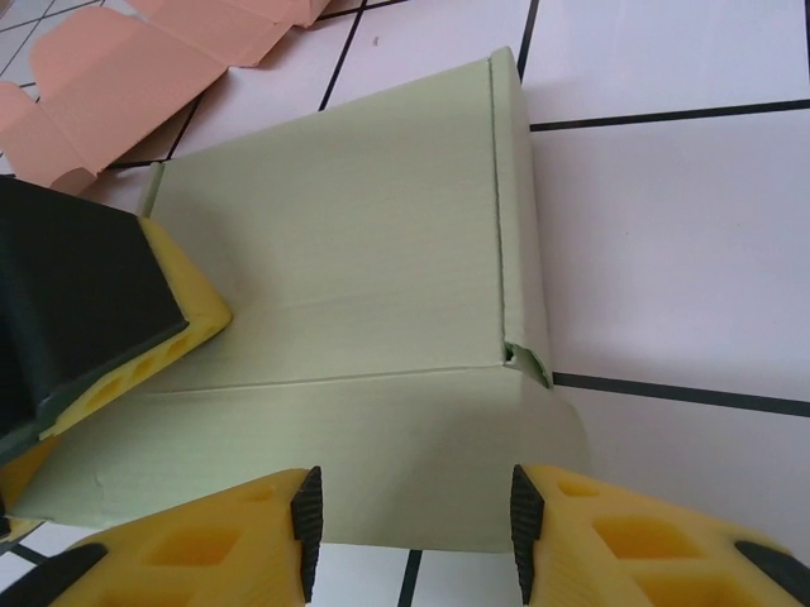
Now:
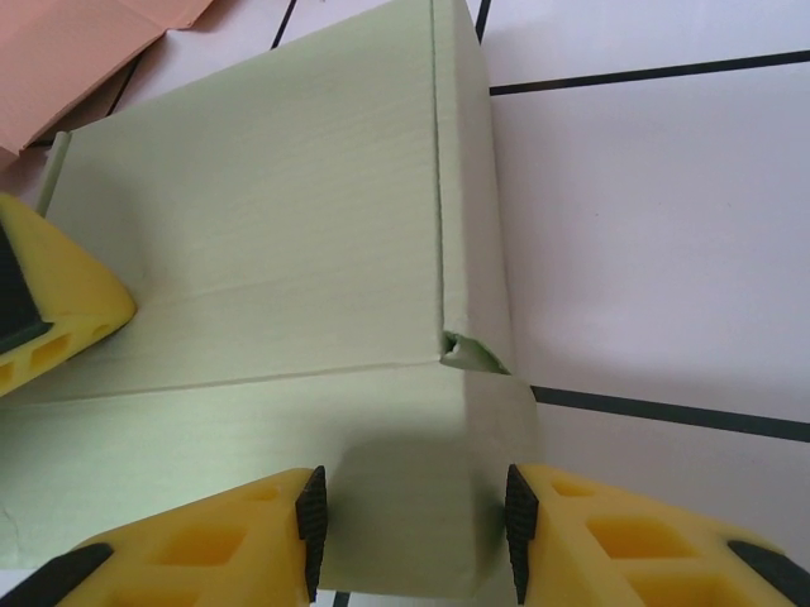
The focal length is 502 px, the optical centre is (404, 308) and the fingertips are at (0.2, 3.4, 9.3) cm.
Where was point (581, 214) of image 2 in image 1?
[609, 232]
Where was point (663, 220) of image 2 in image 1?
[681, 238]
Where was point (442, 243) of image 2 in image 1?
[502, 272]
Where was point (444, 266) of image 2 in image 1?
[505, 290]
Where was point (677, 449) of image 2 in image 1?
[699, 425]
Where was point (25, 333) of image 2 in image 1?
[172, 330]
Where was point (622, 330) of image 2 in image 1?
[645, 327]
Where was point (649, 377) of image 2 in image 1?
[671, 366]
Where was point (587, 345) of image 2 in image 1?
[615, 340]
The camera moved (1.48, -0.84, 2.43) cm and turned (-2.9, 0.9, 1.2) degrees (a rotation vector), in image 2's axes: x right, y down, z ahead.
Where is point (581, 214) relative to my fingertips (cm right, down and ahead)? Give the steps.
In image 1: (609, 232)
Lens distortion: small
Without the rotation = (609, 232) rotated by (2.9, -0.9, -1.2) degrees = (600, 202)
Disparity in x = 600 - 581 = 19 px
Pixels from centre = 600 - 404 = 196 px
Depth = (focal length * move right - pixels from centre * move ahead) / disparity = (502 * 1.48 - 196 * 2.43) / 19 = (742.96 - 476.28) / 19 = 266.68 / 19 = 14.0 cm
Right of the camera = (x - centre x) * depth / focal length = (581 - 404) * 14.0 / 502 = 4.9 cm
Down from the camera = (y - centre y) * depth / focal length = (214 - 308) * 14.0 / 502 = -2.6 cm
Offset = (right, down, depth) - fingertips = (4.9, -2.6, 14.0) - (0.2, 3.4, 9.3) = (4.7, -6.0, 4.7) cm
Between the fingers? no
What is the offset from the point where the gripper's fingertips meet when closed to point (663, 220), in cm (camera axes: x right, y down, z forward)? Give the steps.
In image 1: (681, 238)
Lens distortion: small
Without the rotation = (681, 238) rotated by (2.9, -0.9, -1.2) degrees = (671, 207)
Disparity in y = 207 - 220 = -13 px
Pixels from centre = 207 - 308 = -101 px
Depth = (focal length * move down - pixels from centre * move ahead) / disparity = (502 * (-0.84) - (-101) * 2.43) / (-13) = (-421.68 - (-245.43)) / (-13) = -176.25 / (-13) = 13.6 cm
Right of the camera = (x - centre x) * depth / focal length = (663 - 404) * 13.6 / 502 = 7.0 cm
Down from the camera = (y - centre y) * depth / focal length = (220 - 308) * 13.6 / 502 = -2.4 cm
Offset = (right, down, depth) - fingertips = (7.0, -2.4, 13.6) - (0.2, 3.4, 9.3) = (6.8, -5.8, 4.3) cm
Between the fingers? no
